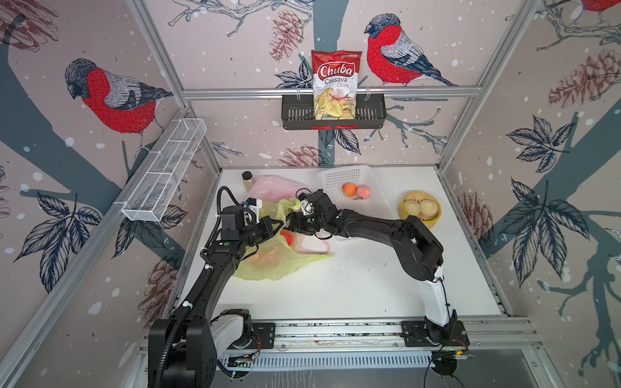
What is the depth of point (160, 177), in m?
0.776
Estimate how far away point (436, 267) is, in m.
0.570
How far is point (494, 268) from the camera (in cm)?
91.7
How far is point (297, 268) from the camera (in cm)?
80.4
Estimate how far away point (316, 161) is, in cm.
125.7
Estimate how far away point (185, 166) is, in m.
0.814
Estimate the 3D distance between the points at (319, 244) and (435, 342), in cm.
49.0
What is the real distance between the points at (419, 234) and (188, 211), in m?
0.925
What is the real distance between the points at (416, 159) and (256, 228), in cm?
92.9
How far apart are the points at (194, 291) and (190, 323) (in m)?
0.069
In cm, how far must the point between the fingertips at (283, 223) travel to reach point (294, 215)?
5.1
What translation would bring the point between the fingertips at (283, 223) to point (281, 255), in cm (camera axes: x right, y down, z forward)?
-0.3, 10.6, -2.2
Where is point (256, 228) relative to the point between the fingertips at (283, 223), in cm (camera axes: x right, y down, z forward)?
-6.7, 0.0, -10.2
